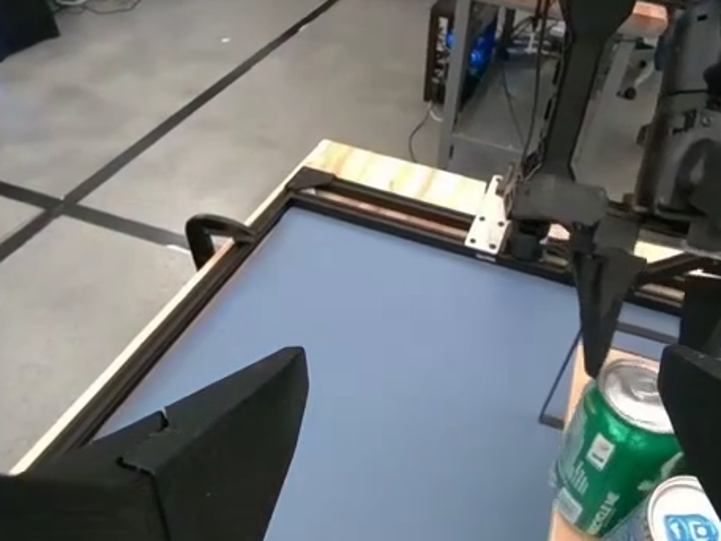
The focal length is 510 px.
| gripper-frame in-plane end effector move to the green can at pixel (619, 455) | Right 9.4 cm, down 14.0 cm. |
